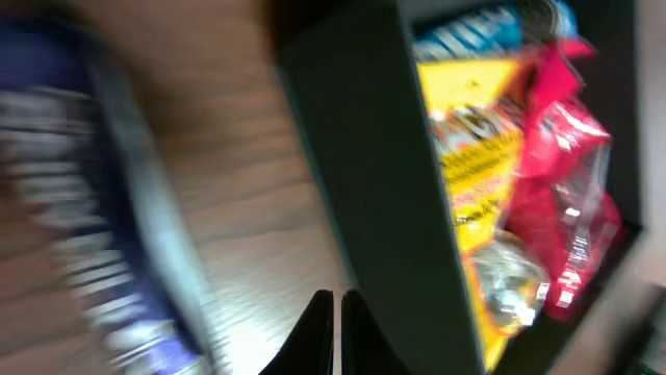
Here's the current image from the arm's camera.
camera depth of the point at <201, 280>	14.6 cm.
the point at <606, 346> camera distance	43.6 cm.
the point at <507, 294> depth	16.5 cm.
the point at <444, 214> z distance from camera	10.7 cm.
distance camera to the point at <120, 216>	11.1 cm.
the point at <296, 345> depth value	6.3 cm.
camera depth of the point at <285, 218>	16.7 cm.
